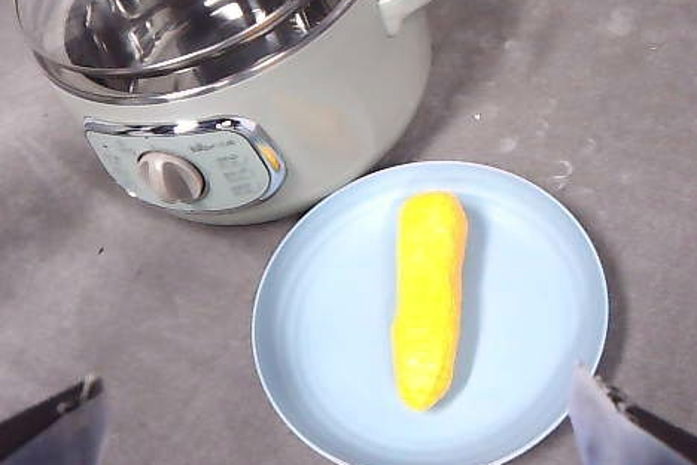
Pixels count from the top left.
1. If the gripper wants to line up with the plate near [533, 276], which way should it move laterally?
right
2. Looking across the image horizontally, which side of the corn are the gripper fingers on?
left
